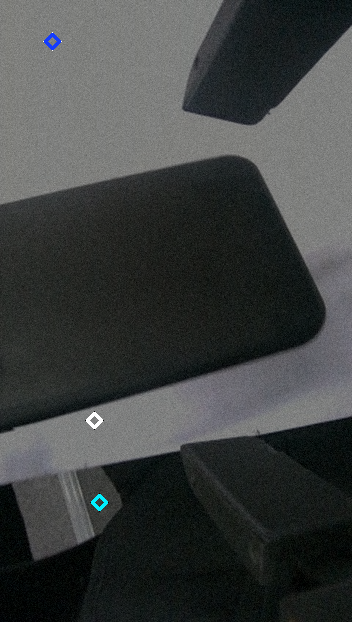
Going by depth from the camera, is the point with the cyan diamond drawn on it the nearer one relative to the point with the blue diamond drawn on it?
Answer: No.
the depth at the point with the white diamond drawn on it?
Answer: The depth is 10.1 inches.
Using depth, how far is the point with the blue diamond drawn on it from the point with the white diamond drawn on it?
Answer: Straight line: 12.7 inches.
